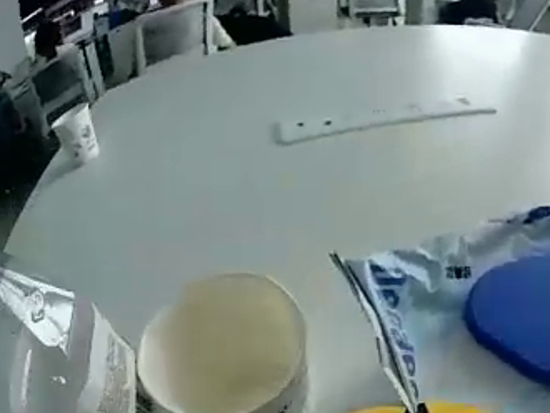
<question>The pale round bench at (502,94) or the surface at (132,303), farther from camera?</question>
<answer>the pale round bench at (502,94)</answer>
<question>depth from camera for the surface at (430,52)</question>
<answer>around 25.0 inches</answer>
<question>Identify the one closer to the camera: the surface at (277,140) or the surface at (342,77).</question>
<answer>the surface at (277,140)</answer>
